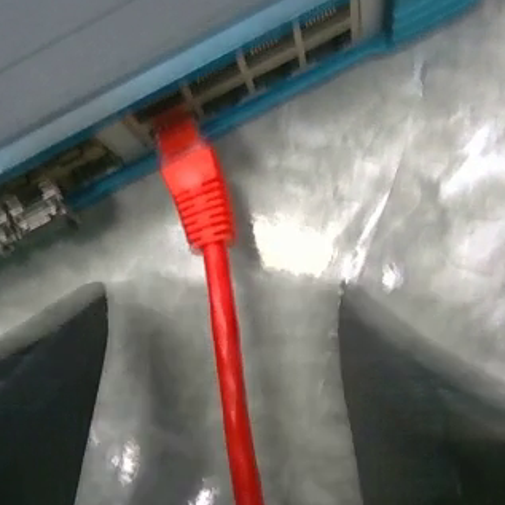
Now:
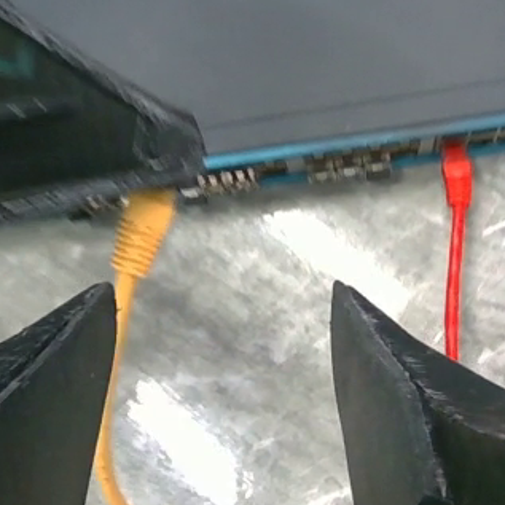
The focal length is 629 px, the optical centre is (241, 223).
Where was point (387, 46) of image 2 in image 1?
out of view
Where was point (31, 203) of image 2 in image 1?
moved
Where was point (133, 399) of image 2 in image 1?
out of view
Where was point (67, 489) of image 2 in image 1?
on the gripper
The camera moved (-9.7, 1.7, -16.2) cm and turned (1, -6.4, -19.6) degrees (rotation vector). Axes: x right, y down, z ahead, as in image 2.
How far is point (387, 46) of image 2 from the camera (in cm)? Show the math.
Match in image 1: out of view, so can't triangulate
Estimated depth ≈ 30.9 cm
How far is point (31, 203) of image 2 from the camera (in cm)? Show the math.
Match in image 1: it moved, so can't triangulate
Estimated depth ≈ 14.8 cm
